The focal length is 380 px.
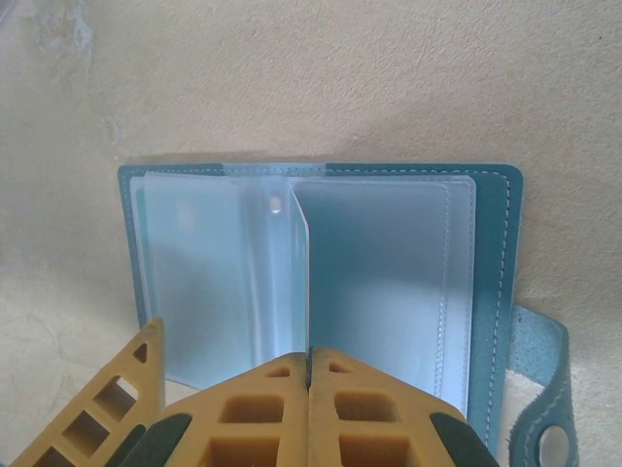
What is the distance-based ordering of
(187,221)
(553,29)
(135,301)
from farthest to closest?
(135,301), (187,221), (553,29)

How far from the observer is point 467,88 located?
10.8 cm

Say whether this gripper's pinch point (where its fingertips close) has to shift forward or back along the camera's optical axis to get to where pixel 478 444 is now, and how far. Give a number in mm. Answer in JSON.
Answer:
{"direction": "back", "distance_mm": 38}

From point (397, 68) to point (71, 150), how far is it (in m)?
0.165

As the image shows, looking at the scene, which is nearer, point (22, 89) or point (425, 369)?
point (425, 369)

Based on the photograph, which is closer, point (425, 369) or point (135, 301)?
point (425, 369)

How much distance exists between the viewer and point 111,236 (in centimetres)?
19.1

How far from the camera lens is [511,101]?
0.104 metres

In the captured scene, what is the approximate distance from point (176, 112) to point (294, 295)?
0.089 metres

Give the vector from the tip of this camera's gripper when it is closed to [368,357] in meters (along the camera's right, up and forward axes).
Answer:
(0.021, -0.011, 0.042)

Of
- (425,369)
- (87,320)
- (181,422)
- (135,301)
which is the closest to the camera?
(181,422)

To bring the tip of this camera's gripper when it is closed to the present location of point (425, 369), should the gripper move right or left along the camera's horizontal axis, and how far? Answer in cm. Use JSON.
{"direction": "right", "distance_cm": 3.9}

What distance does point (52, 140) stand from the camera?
0.196 m

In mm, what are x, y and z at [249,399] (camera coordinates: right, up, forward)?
(-11, -32, 72)

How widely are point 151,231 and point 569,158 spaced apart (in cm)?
15.9

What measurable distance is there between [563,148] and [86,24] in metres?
0.193

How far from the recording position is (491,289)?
4.55 inches

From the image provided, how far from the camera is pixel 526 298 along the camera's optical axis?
0.370 feet

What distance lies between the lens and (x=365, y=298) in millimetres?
131

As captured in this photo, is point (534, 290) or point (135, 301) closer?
point (534, 290)

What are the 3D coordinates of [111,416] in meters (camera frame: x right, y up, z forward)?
(-0.059, -0.056, 0.114)

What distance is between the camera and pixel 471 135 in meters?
0.110

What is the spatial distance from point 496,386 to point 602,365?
0.097ft

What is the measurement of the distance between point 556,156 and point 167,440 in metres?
0.111

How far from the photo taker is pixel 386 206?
0.402 feet

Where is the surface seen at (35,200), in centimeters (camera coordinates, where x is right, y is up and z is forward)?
(-15.4, 1.7, 21.4)

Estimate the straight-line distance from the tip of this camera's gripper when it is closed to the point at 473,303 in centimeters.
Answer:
5.7
